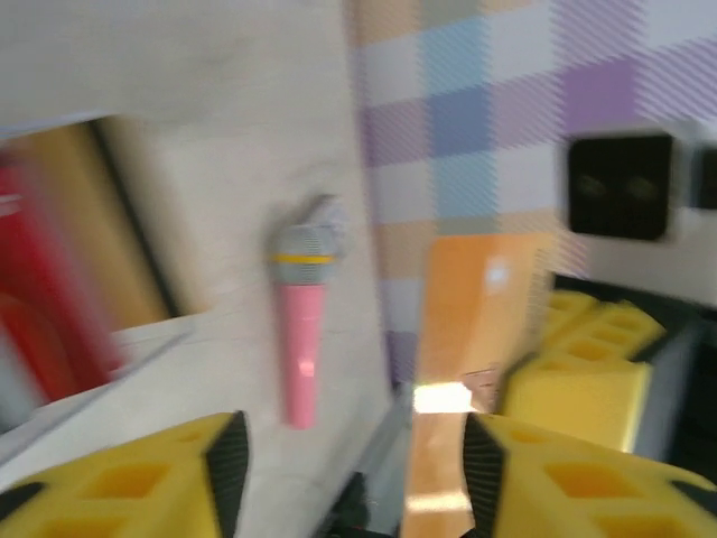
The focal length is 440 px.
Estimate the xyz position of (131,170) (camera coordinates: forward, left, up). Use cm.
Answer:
(16.9, 8.5, 3.9)

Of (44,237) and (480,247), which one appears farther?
(44,237)

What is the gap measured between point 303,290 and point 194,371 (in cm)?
11.2

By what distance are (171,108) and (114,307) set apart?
6.36 inches

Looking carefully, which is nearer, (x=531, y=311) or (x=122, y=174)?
(x=531, y=311)

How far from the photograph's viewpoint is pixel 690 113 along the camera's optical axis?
52.4 cm

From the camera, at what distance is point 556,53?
1.843 ft

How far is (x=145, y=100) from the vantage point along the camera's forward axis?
268 mm

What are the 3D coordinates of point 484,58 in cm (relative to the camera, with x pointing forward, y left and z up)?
(59.4, -18.0, 28.8)

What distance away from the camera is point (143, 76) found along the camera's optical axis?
0.879ft

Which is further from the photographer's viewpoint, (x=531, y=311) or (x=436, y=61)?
(x=436, y=61)

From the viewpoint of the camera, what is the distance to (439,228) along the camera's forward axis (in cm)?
66.3

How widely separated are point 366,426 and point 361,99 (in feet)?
1.549

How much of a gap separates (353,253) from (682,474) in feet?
1.644

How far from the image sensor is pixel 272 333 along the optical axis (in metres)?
0.385

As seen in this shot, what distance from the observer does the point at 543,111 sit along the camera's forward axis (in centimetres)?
58.1

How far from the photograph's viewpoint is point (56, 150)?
6.35 inches
